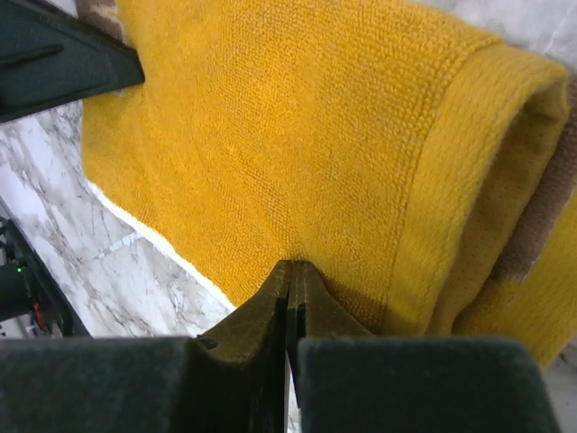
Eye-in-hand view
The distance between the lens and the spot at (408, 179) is 9.8cm.
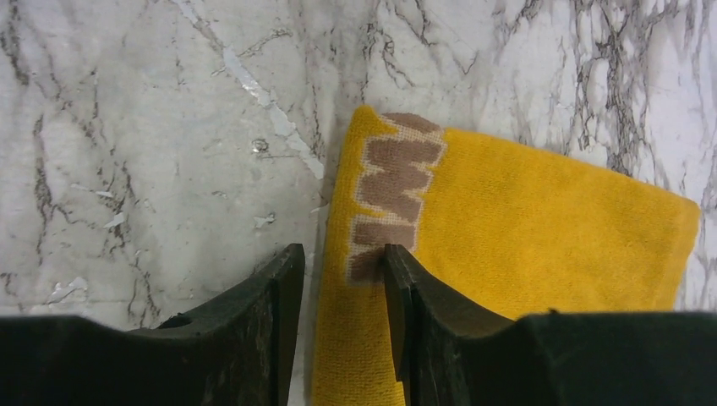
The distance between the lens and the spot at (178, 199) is 13.5cm.
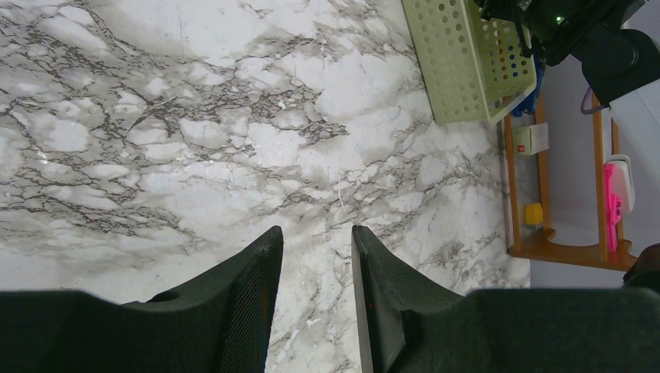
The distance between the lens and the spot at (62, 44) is 21.8cm.
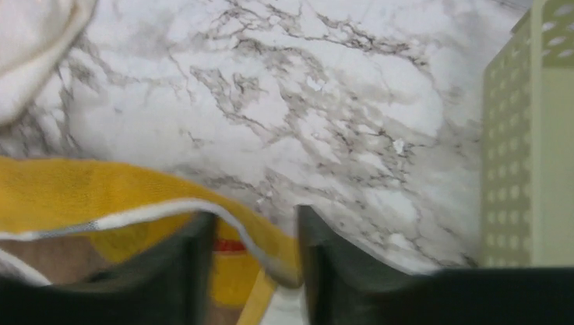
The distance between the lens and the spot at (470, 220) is 25.6cm.
